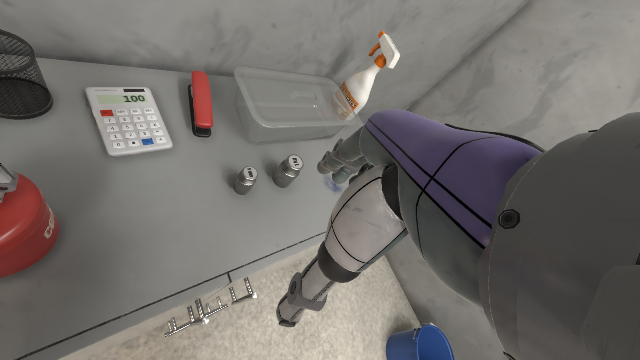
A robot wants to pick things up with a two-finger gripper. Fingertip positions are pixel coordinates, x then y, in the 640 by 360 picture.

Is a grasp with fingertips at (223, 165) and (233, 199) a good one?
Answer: No

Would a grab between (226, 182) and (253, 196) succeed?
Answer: No

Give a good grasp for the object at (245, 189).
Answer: [[232, 173], [258, 188]]

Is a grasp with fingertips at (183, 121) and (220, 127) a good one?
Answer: No

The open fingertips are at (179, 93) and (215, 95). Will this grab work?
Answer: Yes

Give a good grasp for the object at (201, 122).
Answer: [[185, 100], [213, 104]]

